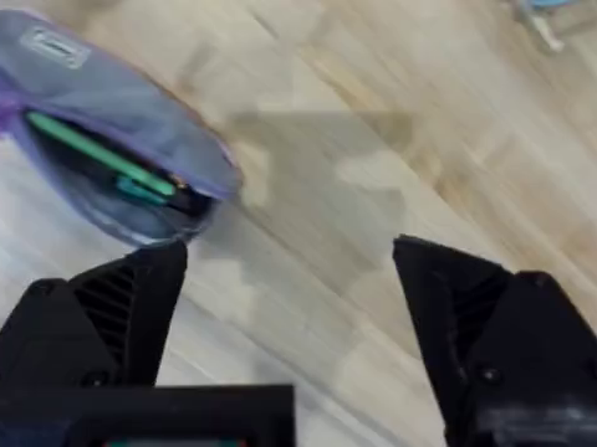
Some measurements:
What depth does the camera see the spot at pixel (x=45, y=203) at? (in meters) 0.39 meters
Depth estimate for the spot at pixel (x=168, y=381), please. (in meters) 0.44 meters
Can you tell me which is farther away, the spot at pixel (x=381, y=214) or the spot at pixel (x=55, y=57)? the spot at pixel (x=381, y=214)
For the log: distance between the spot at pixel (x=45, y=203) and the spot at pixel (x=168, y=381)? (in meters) 0.20 meters
